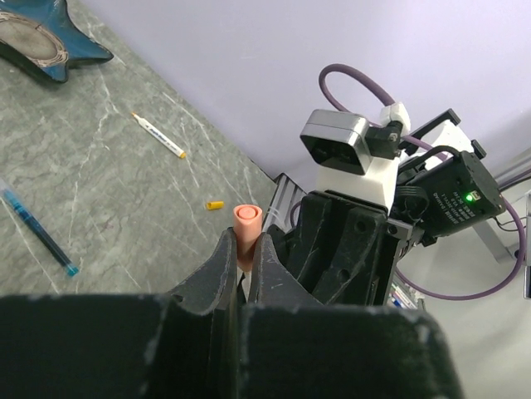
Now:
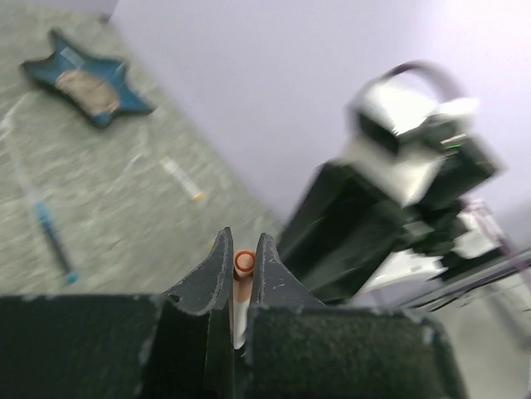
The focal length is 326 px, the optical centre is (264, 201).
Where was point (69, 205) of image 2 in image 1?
[44, 185]
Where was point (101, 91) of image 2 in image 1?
[41, 38]
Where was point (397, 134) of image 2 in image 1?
moved
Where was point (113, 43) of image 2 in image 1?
out of view
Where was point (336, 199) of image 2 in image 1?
moved
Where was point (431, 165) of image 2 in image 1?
moved
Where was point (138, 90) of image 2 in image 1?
[84, 31]
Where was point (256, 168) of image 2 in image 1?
[235, 112]
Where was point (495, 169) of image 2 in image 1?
moved
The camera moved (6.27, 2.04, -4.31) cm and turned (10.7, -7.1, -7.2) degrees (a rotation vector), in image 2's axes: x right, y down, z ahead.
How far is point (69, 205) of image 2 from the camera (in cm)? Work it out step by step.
Same point in image 1: (44, 185)
Lens distortion: small
Without the rotation = (44, 185) rotated by (-10.7, 7.1, 7.2) degrees = (98, 222)
Shift in x = 98 - 69 = 29 px
Pixels from centre = 98 - 264 = -166 px
Depth = (focal length * move right - pixels from centre * move ahead) / shift = (326 * 6.27 - (-166) * (-4.31)) / 29 = (2044.02 - 715.46) / 29 = 1328.56 / 29 = 45.8 cm
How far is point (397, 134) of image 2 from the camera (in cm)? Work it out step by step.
Same point in image 1: it moved, so can't triangulate
Estimated depth ~ 20.1 cm
